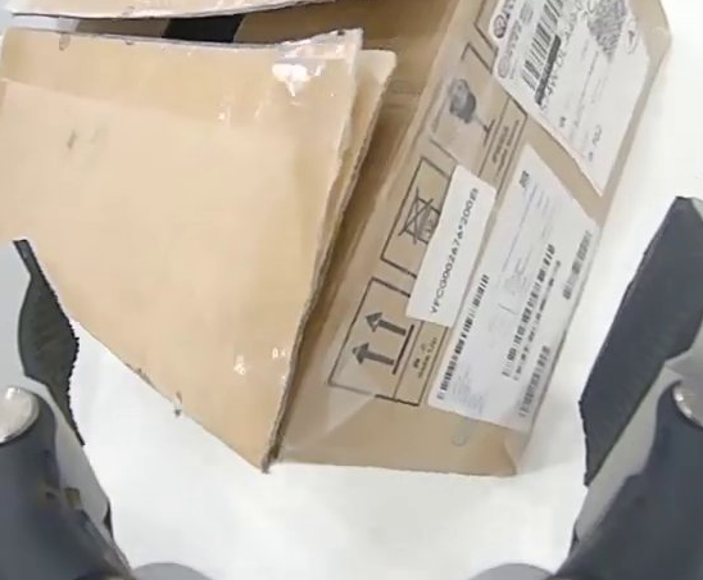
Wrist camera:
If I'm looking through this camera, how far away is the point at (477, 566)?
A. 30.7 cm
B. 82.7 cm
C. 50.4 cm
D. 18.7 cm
A. 30.7 cm

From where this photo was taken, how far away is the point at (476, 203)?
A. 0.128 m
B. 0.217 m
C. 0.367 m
B. 0.217 m

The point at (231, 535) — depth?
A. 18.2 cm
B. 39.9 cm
B. 39.9 cm

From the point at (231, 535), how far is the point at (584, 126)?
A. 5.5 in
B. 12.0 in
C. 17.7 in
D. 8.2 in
B. 12.0 in

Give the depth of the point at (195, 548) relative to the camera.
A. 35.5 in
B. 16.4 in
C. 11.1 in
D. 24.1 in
B. 16.4 in

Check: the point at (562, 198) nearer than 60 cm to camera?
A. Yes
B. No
A. Yes

